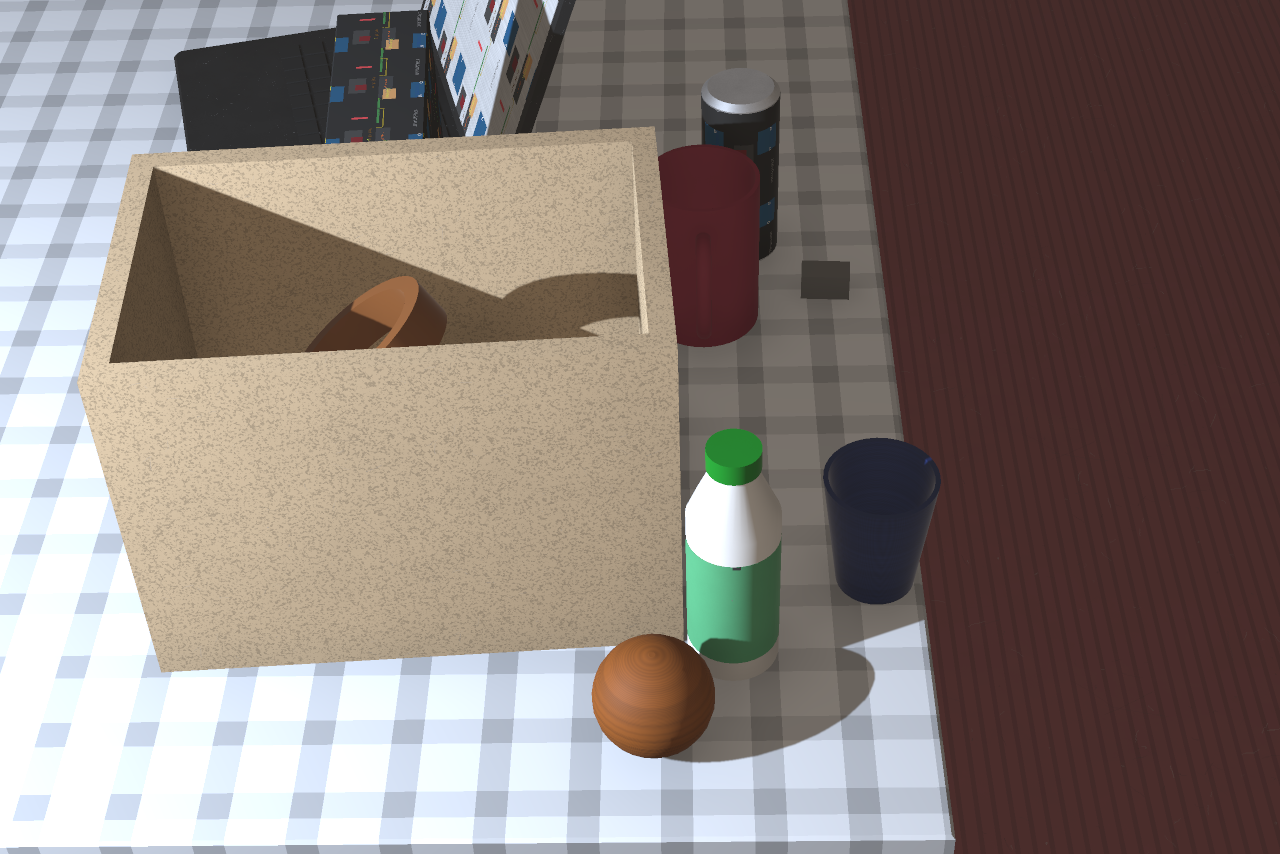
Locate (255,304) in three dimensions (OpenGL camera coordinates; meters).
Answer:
(-0.232, 0.074, -1.194)

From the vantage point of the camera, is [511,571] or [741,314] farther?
[741,314]

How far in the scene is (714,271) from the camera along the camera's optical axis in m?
1.292

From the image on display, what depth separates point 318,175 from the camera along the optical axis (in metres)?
1.134

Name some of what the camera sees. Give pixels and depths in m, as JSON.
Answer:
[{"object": "mug", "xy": [711, 242], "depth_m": 1.276}, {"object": "ball", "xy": [653, 696], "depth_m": 1.035}]

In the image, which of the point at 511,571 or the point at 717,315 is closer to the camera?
the point at 511,571

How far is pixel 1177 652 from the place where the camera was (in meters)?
1.931

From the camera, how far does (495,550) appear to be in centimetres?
108.2

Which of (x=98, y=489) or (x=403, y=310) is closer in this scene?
(x=403, y=310)

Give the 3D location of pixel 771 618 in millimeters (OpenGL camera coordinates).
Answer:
(73, -106, -1098)

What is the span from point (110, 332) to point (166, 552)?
12.9cm

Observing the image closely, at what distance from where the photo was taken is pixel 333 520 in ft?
3.478

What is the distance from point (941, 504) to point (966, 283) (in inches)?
15.00

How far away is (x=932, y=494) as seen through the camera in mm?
1109

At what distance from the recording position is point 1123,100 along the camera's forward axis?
2.647m

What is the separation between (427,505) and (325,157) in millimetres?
218

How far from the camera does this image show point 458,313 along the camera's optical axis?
120.7 centimetres

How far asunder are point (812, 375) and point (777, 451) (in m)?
0.078
